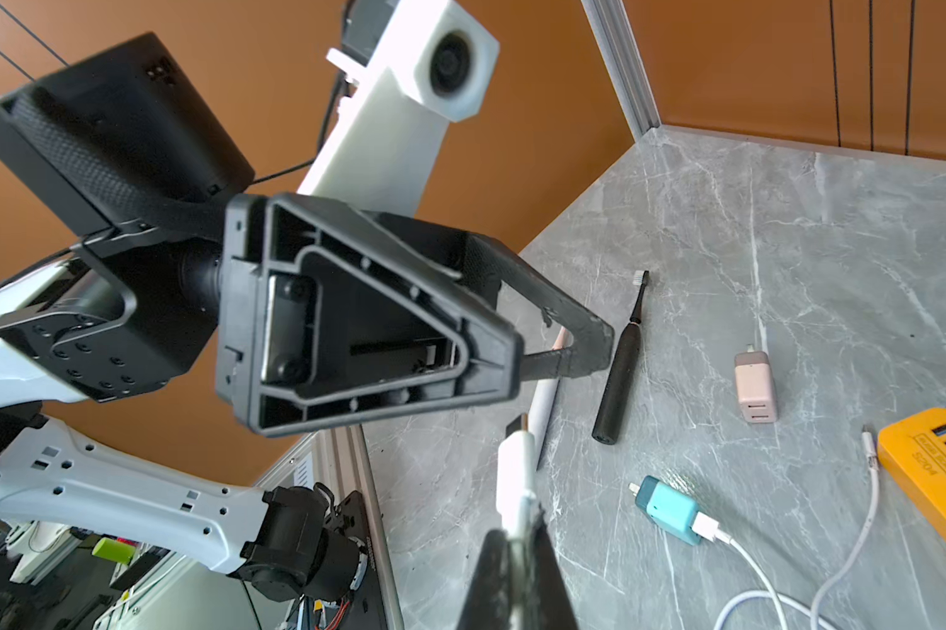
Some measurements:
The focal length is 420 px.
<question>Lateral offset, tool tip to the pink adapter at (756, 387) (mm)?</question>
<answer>Something like 198 millimeters right.</answer>
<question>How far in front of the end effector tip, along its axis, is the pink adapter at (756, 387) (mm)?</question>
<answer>About 231 millimeters along the axis.</answer>
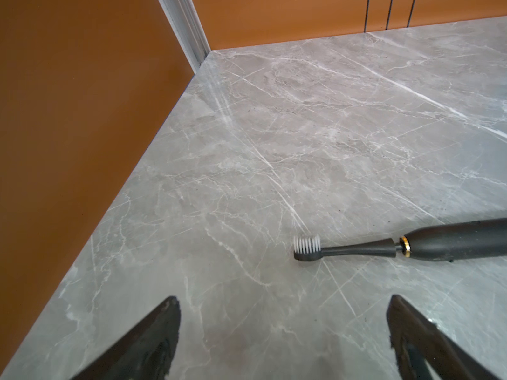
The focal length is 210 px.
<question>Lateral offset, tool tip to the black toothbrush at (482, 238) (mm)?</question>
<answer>Something like 134 millimeters right.</answer>
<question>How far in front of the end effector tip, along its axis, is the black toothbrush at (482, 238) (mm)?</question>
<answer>About 52 millimeters along the axis.</answer>
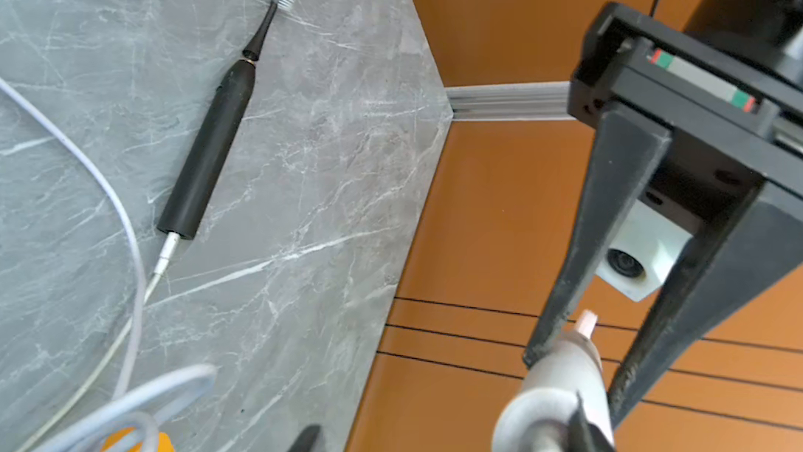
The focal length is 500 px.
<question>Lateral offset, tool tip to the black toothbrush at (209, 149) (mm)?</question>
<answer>Something like 177 millimeters left.</answer>
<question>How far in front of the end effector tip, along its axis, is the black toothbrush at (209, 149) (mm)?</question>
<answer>About 262 millimeters along the axis.</answer>
